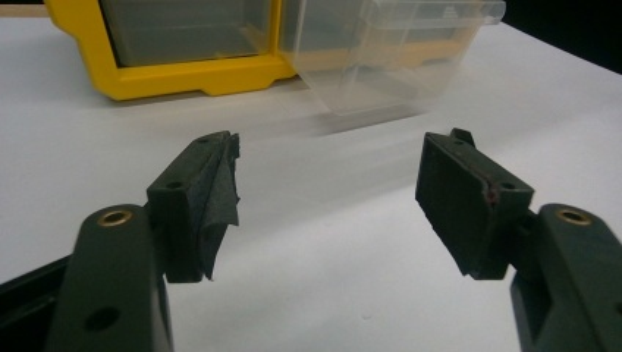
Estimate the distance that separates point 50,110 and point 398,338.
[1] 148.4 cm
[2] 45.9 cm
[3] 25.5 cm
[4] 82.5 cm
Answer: 3
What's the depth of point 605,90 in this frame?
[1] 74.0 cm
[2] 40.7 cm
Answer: 2
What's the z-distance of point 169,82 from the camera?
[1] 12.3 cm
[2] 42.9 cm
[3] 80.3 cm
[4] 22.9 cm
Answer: 4
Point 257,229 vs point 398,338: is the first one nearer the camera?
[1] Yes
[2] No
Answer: 2
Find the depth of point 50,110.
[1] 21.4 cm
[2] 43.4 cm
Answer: 1
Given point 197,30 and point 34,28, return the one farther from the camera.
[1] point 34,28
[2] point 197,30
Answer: 1
